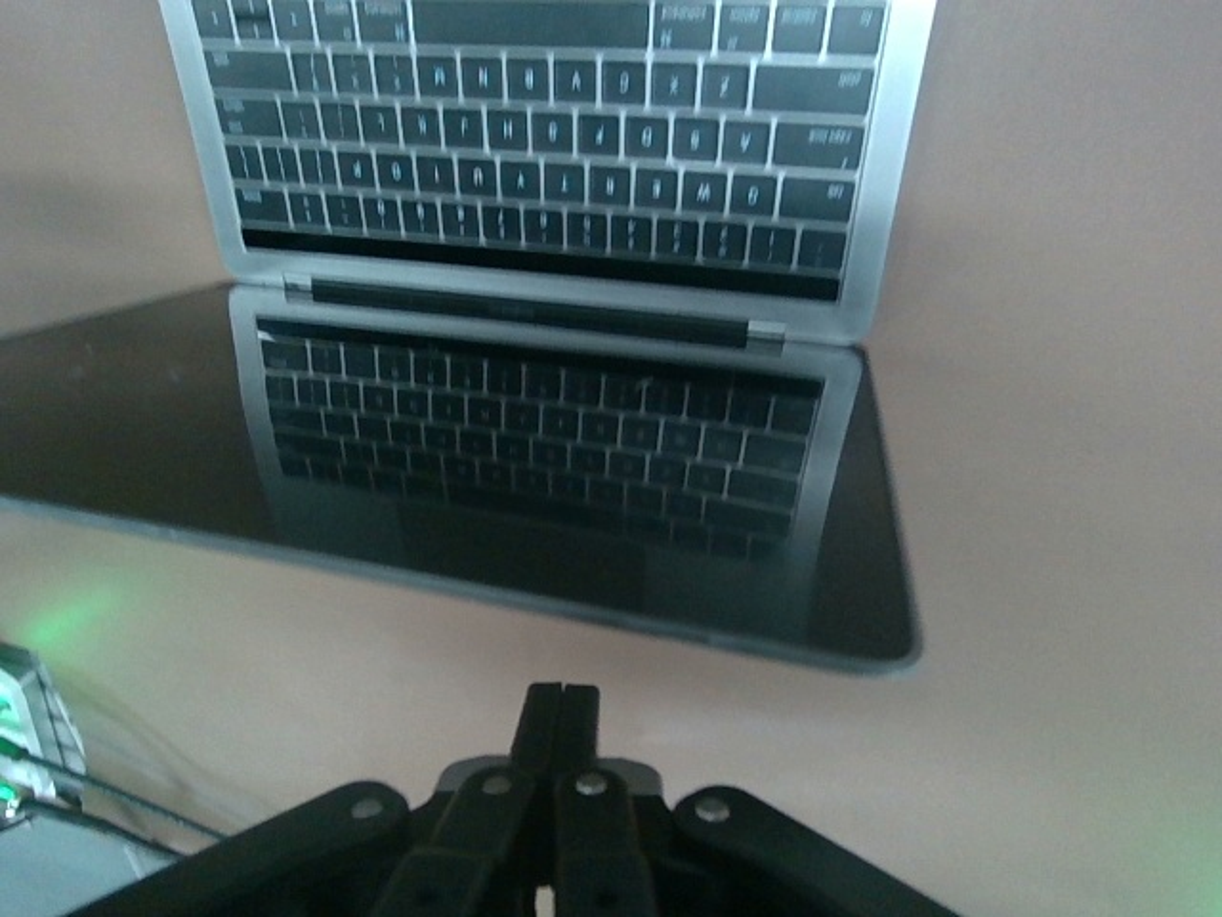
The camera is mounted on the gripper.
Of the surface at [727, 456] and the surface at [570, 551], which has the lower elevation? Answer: surface at [727, 456]
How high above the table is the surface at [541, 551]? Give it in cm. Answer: 19.0
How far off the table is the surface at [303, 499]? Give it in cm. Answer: 18.5
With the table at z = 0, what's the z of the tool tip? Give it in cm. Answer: 19.7
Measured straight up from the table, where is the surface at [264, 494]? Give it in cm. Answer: 18.5
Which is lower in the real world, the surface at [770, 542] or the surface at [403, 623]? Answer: surface at [403, 623]
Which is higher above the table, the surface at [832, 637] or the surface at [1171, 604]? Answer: surface at [832, 637]
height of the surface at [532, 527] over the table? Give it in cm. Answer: 18.1
